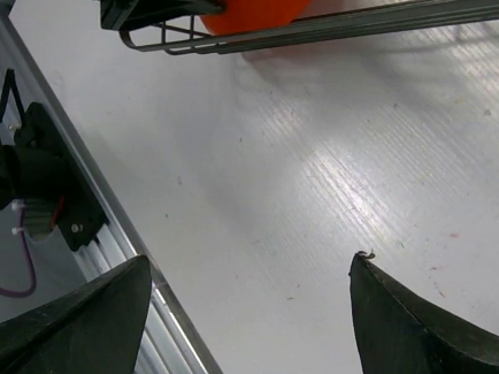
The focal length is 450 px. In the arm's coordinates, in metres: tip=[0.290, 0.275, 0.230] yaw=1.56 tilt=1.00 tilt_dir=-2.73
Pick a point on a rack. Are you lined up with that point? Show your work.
Rack: pixel (417, 9)
Where the gripper would land, going straight down: (421, 236)
Gap right in the image ~ 0.007 m
Gap up in the image ~ 0.151 m
Image right, in the arm's axes = (cos(yaw), sin(yaw)) = (cos(1.56), sin(1.56)) = (0.011, 1.000)
Image up, in the arm's axes = (-sin(yaw), cos(yaw)) = (-1.000, 0.011)
Move = gap right * image right + gap up * image up = 0.007 * (0.011, 1.000) + 0.151 * (-1.000, 0.011) = (-0.151, 0.009) m
Goal = tip + move = (0.290, 0.275) + (-0.151, 0.009) = (0.139, 0.284) m
Distance to move = sqrt((-0.151)**2 + 0.009**2) = 0.151 m
Lined up (within 0.02 m)? 0.151 >= 0.02, so no
